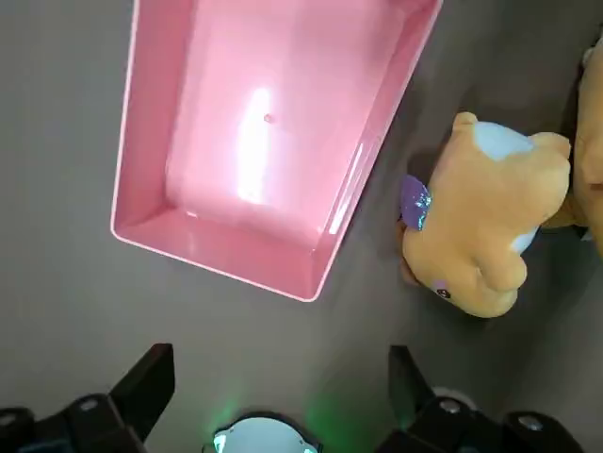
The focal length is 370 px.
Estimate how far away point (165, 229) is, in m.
0.436
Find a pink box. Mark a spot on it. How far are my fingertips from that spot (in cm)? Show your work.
Where the fingertips would meet: pixel (283, 350), depth ≈ 15.6 cm
Pink box: pixel (260, 104), depth ≈ 42.1 cm
Forward = object depth − fingertip depth = 42.1 − 15.6 = 26.5 cm
Right of the fingertips ≈ -4.1 cm
Down from the fingertips ≈ -19.8 cm
Straight-line distance = √(forward² + right² + down²) = √(26.5² + (-4.1)² + (-19.8)²) = 33.3 cm
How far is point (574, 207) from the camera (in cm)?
39.8
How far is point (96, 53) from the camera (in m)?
0.414
